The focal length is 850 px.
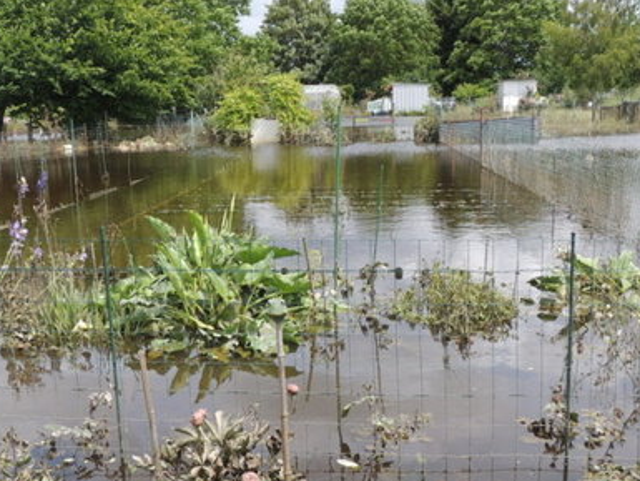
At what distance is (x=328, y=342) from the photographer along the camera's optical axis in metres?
6.93

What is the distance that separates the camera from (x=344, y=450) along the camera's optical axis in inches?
188

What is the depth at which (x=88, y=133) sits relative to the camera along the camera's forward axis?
87.3 feet

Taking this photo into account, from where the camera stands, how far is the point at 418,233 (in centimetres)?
1226

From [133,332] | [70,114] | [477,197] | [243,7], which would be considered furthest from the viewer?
[243,7]

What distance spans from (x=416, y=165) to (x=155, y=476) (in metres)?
20.3

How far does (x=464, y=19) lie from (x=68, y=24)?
3665 centimetres

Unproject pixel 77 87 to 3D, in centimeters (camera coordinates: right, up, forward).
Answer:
(-746, 470, 2578)

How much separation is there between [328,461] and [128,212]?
1082 cm

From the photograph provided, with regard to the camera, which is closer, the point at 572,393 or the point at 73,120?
the point at 572,393

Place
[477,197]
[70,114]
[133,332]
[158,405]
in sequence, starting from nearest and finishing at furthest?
[158,405] → [133,332] → [477,197] → [70,114]

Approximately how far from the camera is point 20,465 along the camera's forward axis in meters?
4.07

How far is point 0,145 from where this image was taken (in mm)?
21359

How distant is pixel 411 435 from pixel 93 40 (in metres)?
22.4

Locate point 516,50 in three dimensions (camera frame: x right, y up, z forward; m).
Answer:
(12.19, 11.82, 54.76)

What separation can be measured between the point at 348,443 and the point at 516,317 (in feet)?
9.79

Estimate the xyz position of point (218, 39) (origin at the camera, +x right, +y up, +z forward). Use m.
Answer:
(-5.22, 10.27, 43.58)

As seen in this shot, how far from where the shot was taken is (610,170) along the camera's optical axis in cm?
1388

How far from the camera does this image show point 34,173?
19844 mm

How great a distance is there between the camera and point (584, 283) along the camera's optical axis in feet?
26.0

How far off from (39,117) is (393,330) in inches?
885

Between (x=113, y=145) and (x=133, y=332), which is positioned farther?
(x=113, y=145)

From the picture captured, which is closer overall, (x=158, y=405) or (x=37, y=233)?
(x=158, y=405)
